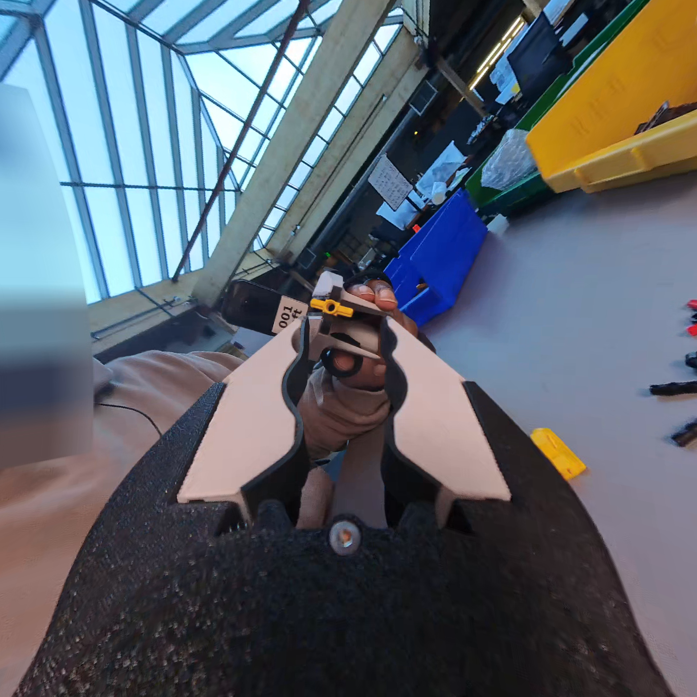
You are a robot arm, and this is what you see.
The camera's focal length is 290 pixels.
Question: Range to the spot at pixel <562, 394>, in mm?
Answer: Its depth is about 187 millimetres.

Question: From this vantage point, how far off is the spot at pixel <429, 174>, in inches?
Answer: Estimated at 102.2 inches.

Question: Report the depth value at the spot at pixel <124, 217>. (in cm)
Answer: 487.5 centimetres from the camera.

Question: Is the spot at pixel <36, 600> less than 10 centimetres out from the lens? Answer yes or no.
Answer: No

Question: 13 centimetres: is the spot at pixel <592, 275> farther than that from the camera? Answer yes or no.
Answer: Yes

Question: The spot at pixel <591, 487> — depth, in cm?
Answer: Somewhere near 13.8 centimetres.

